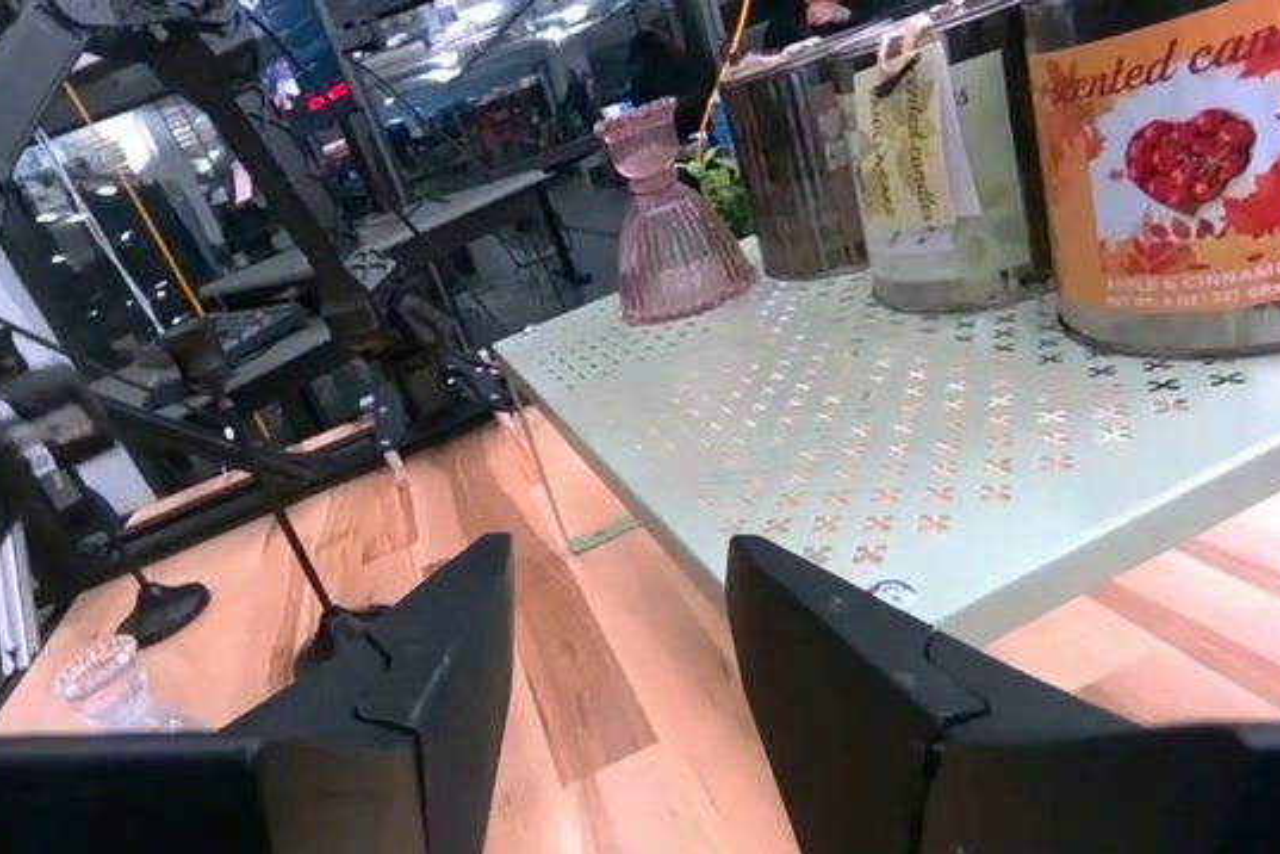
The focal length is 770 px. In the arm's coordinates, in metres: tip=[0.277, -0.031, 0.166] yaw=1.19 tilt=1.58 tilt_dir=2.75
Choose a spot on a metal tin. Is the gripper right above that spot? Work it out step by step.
Metal tin: at (992, 79)
Spot straight below the gripper: (729, 800)
Gap right in the picture ≈ 0.133 m
Gap up in the picture ≈ 0.148 m
Picture right, in the arm's axes = (cos(yaw), sin(yaw)) = (cos(1.19), sin(1.19)) = (0.372, 0.928)
Picture up, in the arm's axes = (-sin(yaw), cos(yaw)) = (-0.928, 0.372)
Move = gap right × picture right + gap up × picture up = 0.133 × (0.372, 0.928) + 0.148 × (-0.928, 0.372) = (-0.088, 0.178) m
New position = tip + move = (0.277, -0.031) + (-0.088, 0.178) = (0.189, 0.147) m
Length of the move = √((-0.088)² + 0.178²) = 0.199 m
Lined up (within 0.02 m)? 0.199 ≥ 0.02, so no
